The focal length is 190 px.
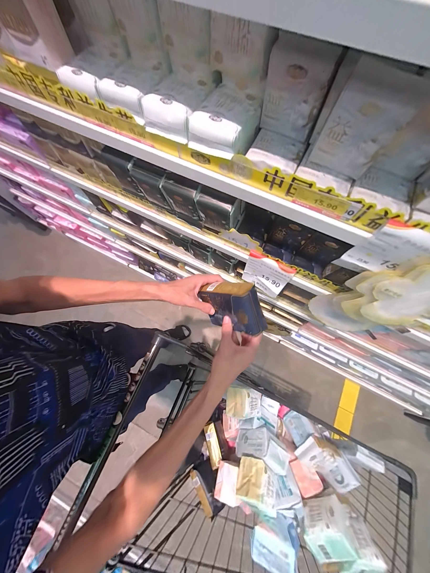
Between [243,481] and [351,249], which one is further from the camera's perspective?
[243,481]

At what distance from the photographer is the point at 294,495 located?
562 millimetres

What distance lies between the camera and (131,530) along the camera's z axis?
0.26 m

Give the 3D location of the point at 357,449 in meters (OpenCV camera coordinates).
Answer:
(0.461, 0.528, 0.618)

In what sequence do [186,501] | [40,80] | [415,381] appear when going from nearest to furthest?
[40,80]
[186,501]
[415,381]

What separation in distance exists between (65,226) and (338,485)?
6.239ft

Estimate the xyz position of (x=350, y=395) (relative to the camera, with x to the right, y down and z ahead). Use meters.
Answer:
(0.862, 0.695, 1.214)

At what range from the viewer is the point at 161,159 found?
412 millimetres

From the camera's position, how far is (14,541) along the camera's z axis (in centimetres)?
17.8

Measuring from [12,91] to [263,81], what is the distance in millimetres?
612

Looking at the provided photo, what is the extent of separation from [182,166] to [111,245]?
1.02 metres

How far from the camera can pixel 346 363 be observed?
1023mm

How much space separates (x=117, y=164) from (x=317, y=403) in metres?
1.53

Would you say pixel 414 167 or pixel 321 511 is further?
pixel 321 511

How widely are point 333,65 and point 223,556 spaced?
1.02 metres

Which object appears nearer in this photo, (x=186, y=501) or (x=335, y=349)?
(x=186, y=501)

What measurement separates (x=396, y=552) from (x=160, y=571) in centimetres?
61.2

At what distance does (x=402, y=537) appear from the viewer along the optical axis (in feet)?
1.66

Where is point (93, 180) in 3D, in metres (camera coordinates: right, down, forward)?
(-0.423, -0.370, 0.663)

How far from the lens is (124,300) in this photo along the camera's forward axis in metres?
0.38

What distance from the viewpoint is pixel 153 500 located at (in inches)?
11.11

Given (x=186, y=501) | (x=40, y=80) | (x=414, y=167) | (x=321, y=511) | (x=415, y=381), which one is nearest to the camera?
(x=414, y=167)

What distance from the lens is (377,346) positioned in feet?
2.40
